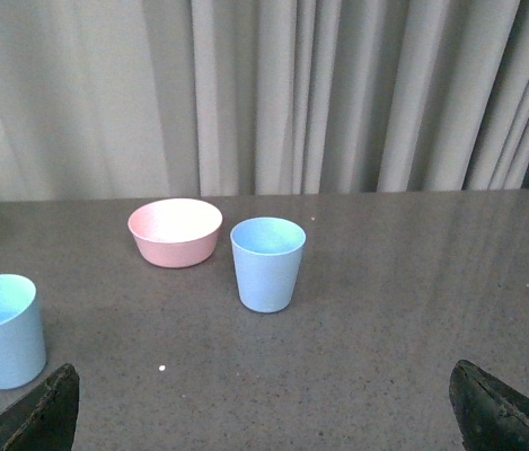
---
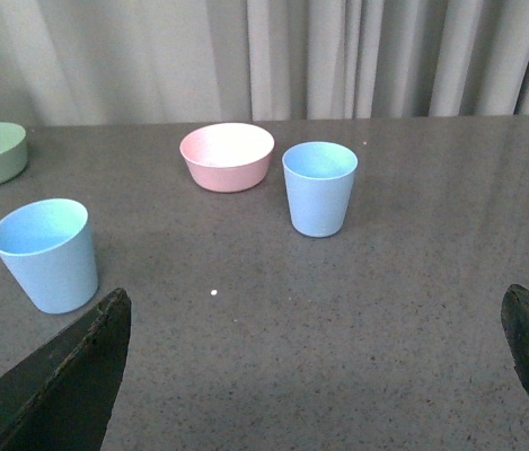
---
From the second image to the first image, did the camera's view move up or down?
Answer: up
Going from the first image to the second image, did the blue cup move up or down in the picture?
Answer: up
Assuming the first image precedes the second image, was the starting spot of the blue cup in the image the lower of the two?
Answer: yes
